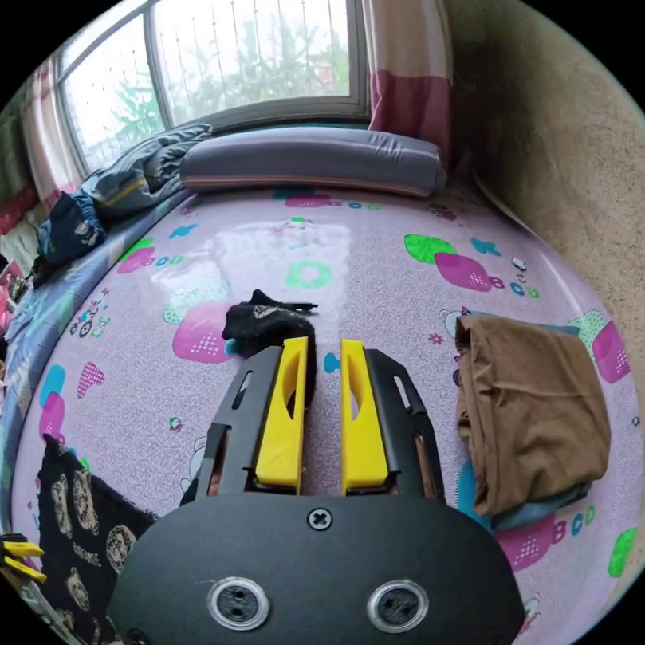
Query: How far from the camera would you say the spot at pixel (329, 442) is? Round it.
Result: roughly 11 inches
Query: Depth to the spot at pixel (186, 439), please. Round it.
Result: roughly 11 inches
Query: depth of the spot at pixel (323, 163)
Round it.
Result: roughly 29 inches
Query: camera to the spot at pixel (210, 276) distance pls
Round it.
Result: roughly 20 inches
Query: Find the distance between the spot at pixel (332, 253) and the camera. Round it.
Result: roughly 21 inches
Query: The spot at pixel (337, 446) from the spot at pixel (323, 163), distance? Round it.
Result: roughly 35 inches
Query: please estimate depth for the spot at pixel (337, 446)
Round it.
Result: roughly 11 inches
